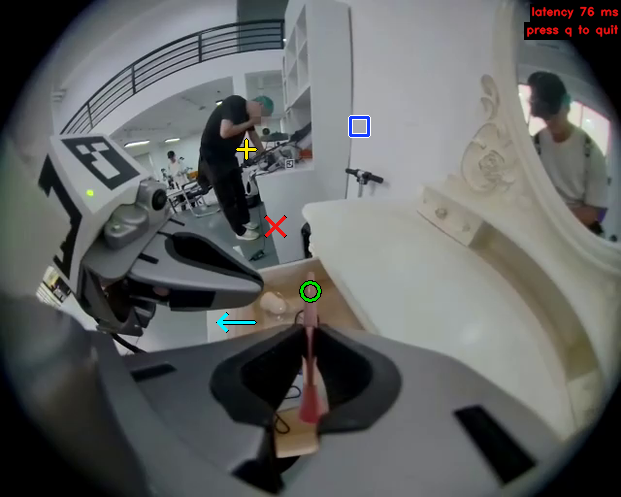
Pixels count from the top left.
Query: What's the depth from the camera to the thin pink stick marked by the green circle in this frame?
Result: 130mm
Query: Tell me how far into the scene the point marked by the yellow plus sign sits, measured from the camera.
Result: 2104mm
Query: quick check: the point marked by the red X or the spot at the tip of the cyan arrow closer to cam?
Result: The spot at the tip of the cyan arrow
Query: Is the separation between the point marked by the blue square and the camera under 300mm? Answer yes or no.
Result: No
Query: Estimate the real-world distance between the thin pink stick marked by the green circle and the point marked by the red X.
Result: 973mm
